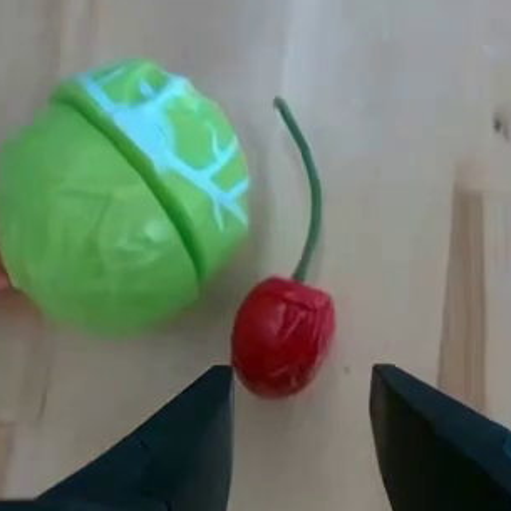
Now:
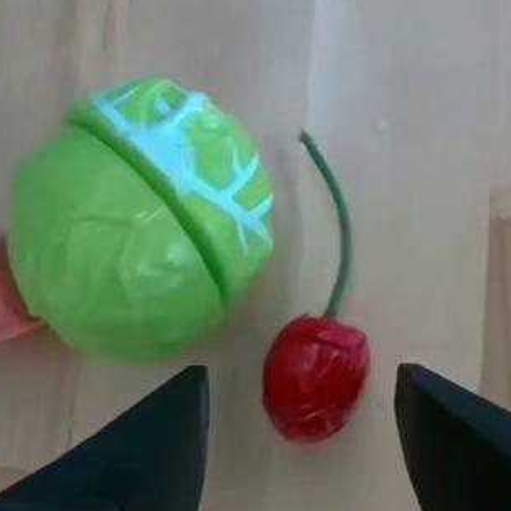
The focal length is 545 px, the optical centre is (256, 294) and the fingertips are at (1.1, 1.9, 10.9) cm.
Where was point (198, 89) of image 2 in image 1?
[181, 73]
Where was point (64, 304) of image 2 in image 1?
[44, 274]
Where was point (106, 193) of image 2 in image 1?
[87, 169]
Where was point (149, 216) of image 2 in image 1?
[129, 192]
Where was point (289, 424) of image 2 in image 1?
[255, 380]
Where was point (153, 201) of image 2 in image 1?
[133, 178]
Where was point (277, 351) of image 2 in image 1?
[246, 310]
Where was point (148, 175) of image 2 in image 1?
[129, 153]
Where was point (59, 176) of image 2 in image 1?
[42, 152]
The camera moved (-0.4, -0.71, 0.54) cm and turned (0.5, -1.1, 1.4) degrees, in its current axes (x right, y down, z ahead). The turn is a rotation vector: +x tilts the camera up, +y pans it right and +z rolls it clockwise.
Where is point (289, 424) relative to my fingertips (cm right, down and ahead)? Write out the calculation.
Same point in image 1: (255, 380)
Lens distortion: small
With the camera's turn undone = (255, 380) rotated by (-0.5, 1.1, -1.4) degrees = (268, 385)
Shift in y = 385 - 424 = -39 px
Pixels from centre = 385 - 294 = 91 px
Depth = (focal length * move down - pixels from centre * move ahead) / shift = (545 * (-0.71) - 91 * 0.54) / (-39) = (-386.95 - 49.14) / (-39) = -436.09 / (-39) = 11.2 cm
Right of the camera = (x - centre x) * depth / focal length = (289 - 256) * 11.2 / 545 = 0.7 cm
Down from the camera = (y - centre y) * depth / focal length = (424 - 294) * 11.2 / 545 = 2.7 cm
Offset = (right, down, depth) - fingertips = (0.7, 2.7, 11.2) - (1.1, 1.9, 10.9) = (-0.4, 0.8, 0.3) cm
Between the fingers? yes
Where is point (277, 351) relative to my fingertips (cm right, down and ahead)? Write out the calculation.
Same point in image 1: (246, 310)
Lens distortion: small
With the camera's turn undone = (246, 310) rotated by (-0.5, 1.1, -1.4) degrees = (257, 315)
Shift in y = 315 - 351 = -36 px
Pixels from centre = 315 - 294 = 21 px
Depth = (focal length * move down - pixels from centre * move ahead) / shift = (545 * (-0.71) - 21 * 0.54) / (-36) = (-386.95 - 11.34) / (-36) = -398.29 / (-36) = 11.1 cm
Right of the camera = (x - centre x) * depth / focal length = (277 - 256) * 11.1 / 545 = 0.4 cm
Down from the camera = (y - centre y) * depth / focal length = (351 - 294) * 11.1 / 545 = 1.2 cm
Offset = (right, down, depth) - fingertips = (0.4, 1.2, 11.1) - (1.1, 1.9, 10.9) = (-0.7, -0.7, 0.2) cm
Between the fingers? yes
